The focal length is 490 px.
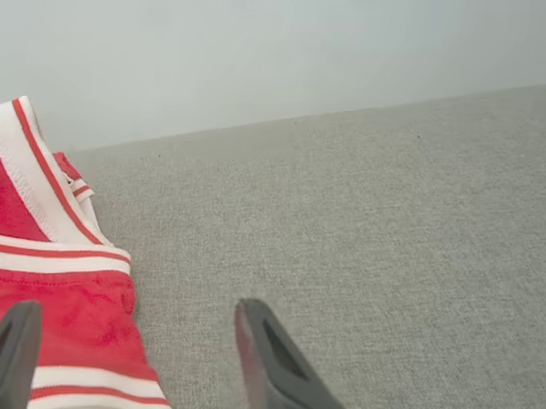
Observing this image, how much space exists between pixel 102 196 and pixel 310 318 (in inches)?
6.51

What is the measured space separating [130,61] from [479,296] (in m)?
0.42

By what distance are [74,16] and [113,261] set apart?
36.9 cm

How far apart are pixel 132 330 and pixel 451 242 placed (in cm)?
15.2

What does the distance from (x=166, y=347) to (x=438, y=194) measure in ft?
0.55

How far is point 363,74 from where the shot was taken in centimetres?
55.3

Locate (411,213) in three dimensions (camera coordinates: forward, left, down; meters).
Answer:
(0.270, -0.067, 0.006)

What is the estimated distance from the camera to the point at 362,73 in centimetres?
55.2

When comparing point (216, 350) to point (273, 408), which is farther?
point (216, 350)

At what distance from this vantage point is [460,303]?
8.57 inches

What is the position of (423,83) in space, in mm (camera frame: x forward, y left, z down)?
(565, -148, -121)

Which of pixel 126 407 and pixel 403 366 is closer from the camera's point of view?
pixel 126 407

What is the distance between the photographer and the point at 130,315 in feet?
0.65

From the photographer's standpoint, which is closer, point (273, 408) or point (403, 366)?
point (273, 408)

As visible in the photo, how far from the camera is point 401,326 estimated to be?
0.679 ft

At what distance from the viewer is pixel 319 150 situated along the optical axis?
0.34 m

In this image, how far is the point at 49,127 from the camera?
1.750ft

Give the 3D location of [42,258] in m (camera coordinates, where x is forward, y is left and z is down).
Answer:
(0.195, 0.098, 0.023)

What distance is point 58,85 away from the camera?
513 mm

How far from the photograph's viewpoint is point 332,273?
0.23 m

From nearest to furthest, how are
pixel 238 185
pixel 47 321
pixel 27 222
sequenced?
pixel 47 321, pixel 27 222, pixel 238 185

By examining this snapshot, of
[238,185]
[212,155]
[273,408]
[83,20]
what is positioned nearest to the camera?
[273,408]

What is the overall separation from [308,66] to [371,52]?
0.200 feet
